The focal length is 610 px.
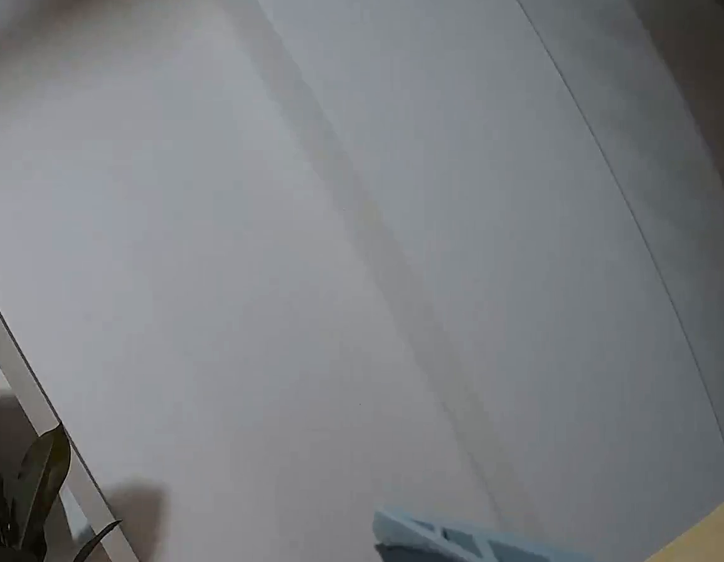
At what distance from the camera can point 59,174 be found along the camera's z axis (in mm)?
1267

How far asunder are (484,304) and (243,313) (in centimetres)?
50.3

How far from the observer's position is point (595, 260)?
1.387 metres

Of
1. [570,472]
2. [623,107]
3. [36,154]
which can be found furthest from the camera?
[623,107]

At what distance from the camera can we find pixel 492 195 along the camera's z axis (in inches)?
52.46

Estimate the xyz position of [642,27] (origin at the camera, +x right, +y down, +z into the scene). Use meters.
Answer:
(0.743, -0.654, 1.701)

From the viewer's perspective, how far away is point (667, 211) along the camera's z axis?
1.679 meters

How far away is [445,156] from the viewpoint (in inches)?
51.58

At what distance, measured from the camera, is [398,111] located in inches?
50.75

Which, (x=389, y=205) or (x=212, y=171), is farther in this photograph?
(x=212, y=171)

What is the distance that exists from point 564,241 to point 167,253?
2.740 ft

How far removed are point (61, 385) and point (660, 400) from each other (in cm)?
132.0

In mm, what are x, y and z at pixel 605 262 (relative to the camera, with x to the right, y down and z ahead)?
(511, -40, 1394)

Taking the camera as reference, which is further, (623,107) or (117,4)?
(623,107)

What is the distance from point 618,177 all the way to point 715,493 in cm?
77.4

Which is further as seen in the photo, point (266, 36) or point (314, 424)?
point (314, 424)

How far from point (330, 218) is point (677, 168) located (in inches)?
36.49

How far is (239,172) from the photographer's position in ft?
4.505

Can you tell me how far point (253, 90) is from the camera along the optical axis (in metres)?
1.391

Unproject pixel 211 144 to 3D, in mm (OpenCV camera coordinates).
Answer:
(-320, -313, 1360)

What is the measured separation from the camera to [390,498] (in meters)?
1.428

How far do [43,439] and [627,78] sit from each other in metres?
1.618

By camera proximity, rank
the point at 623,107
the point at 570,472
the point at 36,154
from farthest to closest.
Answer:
the point at 623,107 > the point at 570,472 > the point at 36,154
